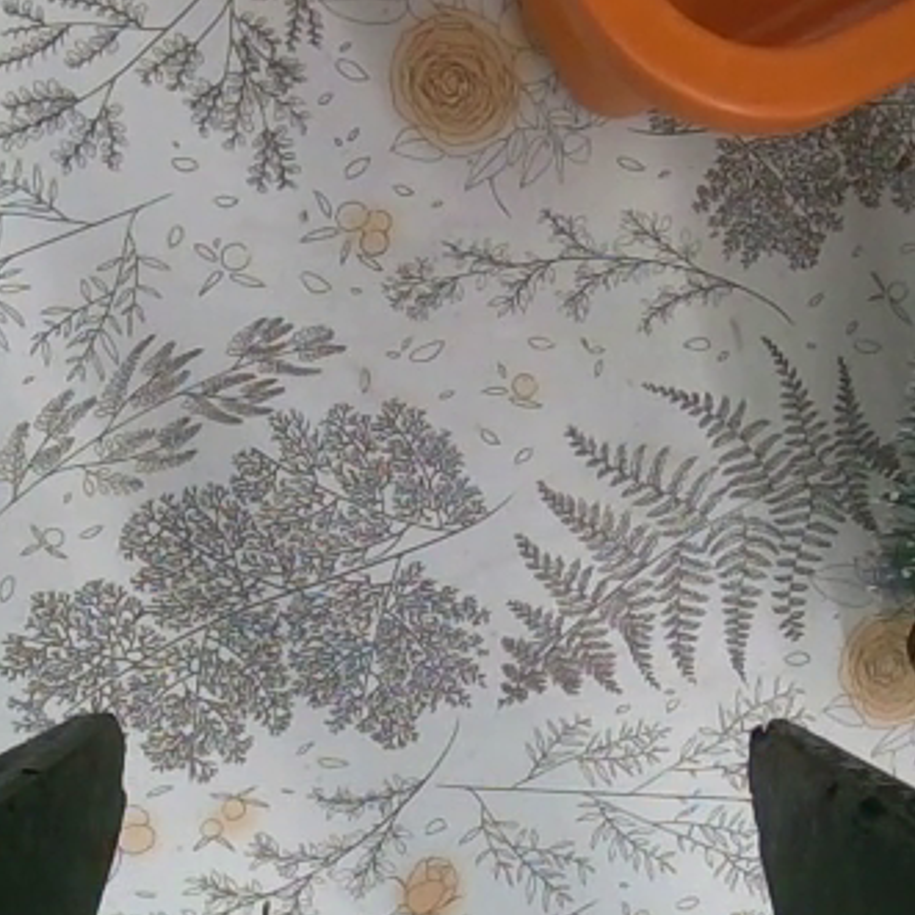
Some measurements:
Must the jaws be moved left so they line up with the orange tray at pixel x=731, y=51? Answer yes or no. No
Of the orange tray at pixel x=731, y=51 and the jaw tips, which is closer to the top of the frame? The orange tray at pixel x=731, y=51
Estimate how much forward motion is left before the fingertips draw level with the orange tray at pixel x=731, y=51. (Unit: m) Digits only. 0.154
